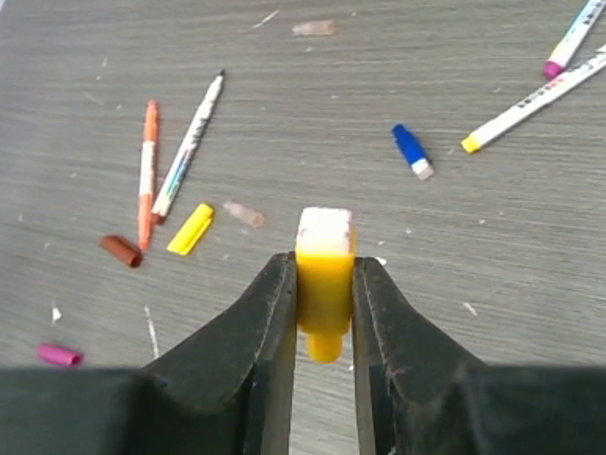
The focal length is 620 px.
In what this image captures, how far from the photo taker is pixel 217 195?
18.16 inches

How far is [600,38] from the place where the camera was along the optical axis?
1.139 ft

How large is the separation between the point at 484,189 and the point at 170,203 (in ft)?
0.793

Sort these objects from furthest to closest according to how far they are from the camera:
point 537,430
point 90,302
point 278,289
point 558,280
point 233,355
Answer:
point 90,302
point 558,280
point 278,289
point 233,355
point 537,430

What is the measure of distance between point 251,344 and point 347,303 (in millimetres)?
51

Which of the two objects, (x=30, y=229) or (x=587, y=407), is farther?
(x=30, y=229)

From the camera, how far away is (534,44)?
14.51 inches

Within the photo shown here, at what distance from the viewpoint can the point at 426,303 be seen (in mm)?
351

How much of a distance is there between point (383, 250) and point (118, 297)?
0.715ft

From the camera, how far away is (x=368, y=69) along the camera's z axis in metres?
0.428

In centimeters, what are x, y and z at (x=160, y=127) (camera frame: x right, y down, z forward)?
(-11.8, -8.4, 51.8)

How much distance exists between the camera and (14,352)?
517mm

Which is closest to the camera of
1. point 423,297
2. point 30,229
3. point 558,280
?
point 558,280

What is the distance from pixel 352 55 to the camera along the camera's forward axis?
0.439m

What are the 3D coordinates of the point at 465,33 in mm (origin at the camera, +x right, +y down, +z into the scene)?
(108, -128, 397)

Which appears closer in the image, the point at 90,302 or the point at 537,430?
the point at 537,430

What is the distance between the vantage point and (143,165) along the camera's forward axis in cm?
50.2

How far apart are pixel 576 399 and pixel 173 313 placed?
42.8cm

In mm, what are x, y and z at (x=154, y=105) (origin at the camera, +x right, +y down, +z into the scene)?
(-126, -104, 527)

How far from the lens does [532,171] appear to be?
34.3 centimetres

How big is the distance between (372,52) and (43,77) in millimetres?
381

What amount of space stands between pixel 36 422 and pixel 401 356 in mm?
59

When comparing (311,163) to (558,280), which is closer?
(558,280)
